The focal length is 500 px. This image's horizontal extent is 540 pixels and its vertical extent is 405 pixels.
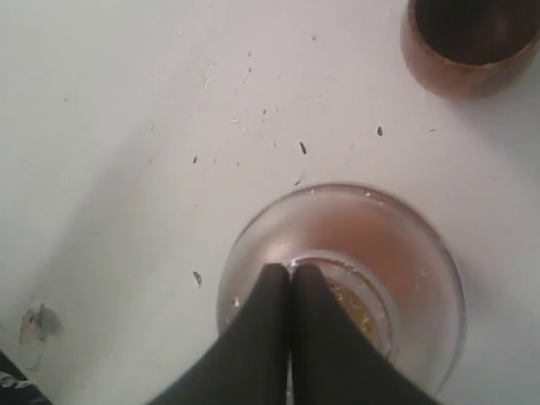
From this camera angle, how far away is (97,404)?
14.64 inches

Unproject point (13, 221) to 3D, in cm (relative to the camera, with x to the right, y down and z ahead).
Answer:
(-19.7, 1.4, 39.5)

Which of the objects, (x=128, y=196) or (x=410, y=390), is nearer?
(x=410, y=390)

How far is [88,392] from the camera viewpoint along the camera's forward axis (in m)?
0.374

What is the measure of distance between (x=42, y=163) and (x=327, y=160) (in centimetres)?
22.0

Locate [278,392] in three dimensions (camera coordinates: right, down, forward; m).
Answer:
(0.001, 0.026, 0.071)

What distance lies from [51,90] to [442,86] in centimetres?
28.7

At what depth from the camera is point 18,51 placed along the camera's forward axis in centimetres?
39.7

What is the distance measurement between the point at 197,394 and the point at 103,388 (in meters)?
0.340

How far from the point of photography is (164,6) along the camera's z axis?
363 millimetres

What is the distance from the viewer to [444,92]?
294 millimetres

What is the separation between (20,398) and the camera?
391mm

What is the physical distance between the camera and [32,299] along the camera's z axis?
1.277ft

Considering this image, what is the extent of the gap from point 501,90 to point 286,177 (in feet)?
0.470

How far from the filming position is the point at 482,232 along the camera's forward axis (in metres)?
0.300

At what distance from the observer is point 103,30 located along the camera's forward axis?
37.7 centimetres

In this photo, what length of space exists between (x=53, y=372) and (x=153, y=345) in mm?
85

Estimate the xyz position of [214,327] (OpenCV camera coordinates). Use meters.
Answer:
(-0.038, 0.085, 0.348)

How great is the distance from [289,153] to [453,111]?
0.107m

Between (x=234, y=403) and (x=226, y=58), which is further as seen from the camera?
(x=226, y=58)
